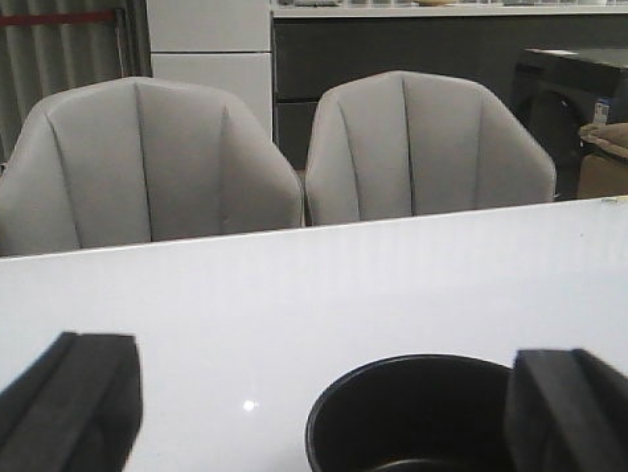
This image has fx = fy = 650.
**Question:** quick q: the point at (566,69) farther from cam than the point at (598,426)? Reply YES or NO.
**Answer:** YES.

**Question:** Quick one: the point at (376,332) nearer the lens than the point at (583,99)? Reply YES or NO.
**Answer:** YES.

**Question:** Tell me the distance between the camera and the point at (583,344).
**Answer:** ~635 millimeters.

